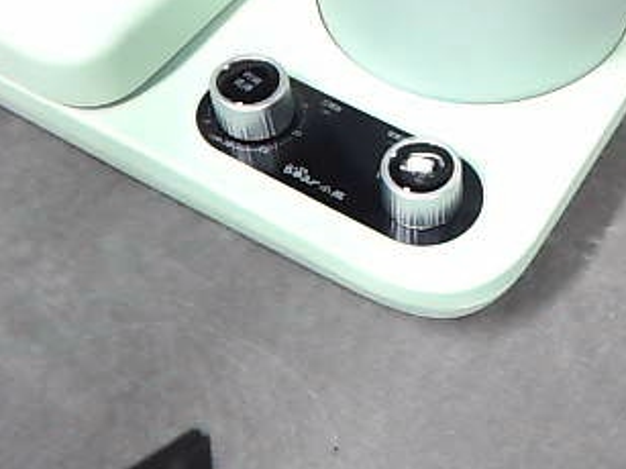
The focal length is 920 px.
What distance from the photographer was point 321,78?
418mm

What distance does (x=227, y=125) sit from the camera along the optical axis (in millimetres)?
395

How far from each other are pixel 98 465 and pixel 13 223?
13.2 centimetres

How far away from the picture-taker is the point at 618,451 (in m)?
0.364

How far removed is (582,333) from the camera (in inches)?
15.54

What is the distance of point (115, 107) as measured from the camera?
41.8cm

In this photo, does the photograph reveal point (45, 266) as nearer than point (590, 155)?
No

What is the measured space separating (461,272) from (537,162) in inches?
2.51

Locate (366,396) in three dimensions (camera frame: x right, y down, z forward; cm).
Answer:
(2.2, 6.9, 38.9)

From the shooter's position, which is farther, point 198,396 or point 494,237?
point 198,396

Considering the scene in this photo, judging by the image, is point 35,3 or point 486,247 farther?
point 35,3

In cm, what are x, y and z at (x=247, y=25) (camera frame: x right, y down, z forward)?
(-3.0, -9.8, 44.0)

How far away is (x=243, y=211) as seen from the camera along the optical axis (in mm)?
387

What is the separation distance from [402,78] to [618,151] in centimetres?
12.5

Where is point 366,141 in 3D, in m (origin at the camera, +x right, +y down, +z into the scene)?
(0.022, -0.040, 0.392)

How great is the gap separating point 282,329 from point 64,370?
0.092 m

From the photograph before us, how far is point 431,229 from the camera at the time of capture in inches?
14.38

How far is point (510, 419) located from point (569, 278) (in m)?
0.075

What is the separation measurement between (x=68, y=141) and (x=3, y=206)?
4.9 cm

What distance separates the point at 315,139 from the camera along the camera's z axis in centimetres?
39.6

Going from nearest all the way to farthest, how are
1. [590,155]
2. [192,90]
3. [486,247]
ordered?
[486,247]
[590,155]
[192,90]

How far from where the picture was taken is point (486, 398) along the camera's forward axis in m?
0.383

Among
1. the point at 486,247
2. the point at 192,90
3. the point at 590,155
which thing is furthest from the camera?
the point at 192,90
